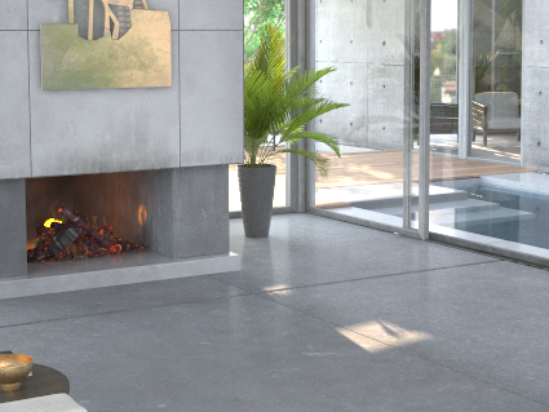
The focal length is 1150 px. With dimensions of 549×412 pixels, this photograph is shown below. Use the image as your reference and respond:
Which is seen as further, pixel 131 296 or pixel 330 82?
pixel 330 82

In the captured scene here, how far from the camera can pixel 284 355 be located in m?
6.04

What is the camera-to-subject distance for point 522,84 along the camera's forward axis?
840 centimetres

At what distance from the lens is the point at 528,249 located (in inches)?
334

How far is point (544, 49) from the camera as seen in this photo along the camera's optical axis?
26.8 feet

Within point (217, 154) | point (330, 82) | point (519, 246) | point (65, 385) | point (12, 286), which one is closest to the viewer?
point (65, 385)

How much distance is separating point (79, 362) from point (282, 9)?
18.0 ft

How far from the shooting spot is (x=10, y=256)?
295 inches

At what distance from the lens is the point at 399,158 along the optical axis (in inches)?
379

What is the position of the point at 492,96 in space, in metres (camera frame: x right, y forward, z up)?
(1.66, 8.69, 0.84)

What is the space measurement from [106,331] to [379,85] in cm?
411

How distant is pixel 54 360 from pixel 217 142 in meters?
2.51

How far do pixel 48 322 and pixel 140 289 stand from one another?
97 centimetres

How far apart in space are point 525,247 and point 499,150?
758 millimetres

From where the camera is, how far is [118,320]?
678 cm

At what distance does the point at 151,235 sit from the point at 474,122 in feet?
8.69

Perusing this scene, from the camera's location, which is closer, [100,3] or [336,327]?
[336,327]

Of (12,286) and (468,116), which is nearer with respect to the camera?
(12,286)

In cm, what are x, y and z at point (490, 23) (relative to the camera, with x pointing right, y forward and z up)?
(164, 864, 138)

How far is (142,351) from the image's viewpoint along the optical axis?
612cm

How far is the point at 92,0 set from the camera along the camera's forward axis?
737cm

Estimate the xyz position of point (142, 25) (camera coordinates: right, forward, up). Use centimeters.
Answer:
(-88, 757, 120)

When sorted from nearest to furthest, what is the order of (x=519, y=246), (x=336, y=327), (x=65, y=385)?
(x=65, y=385)
(x=336, y=327)
(x=519, y=246)
